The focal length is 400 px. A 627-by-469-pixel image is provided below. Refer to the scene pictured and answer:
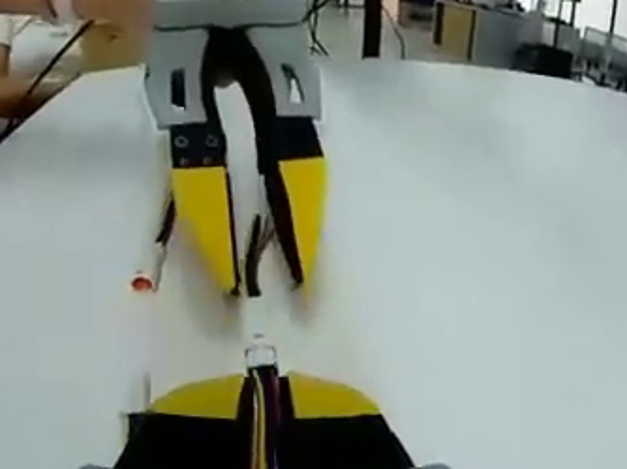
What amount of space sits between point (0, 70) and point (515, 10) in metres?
5.71

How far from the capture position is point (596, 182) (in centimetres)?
28.8

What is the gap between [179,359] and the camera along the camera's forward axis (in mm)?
140

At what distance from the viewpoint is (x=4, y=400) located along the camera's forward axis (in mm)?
107

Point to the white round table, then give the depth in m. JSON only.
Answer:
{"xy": [547, 310], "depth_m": 0.171}

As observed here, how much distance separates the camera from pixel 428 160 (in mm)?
292

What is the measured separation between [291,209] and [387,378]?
76 millimetres

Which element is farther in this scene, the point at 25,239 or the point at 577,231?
the point at 577,231

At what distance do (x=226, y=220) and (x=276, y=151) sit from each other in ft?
0.12

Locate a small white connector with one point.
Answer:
(258, 353)

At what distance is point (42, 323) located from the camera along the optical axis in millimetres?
141

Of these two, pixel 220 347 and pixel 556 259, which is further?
pixel 556 259

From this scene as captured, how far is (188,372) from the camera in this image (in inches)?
5.35

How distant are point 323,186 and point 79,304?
121 mm

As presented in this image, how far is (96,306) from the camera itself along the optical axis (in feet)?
0.51

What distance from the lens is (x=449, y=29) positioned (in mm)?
4419

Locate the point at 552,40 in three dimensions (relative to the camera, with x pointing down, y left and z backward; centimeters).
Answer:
(-244.6, -330.5, -410.5)

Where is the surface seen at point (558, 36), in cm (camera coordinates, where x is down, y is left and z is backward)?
(-247.2, -336.1, -402.0)

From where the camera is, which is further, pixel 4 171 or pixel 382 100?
pixel 382 100
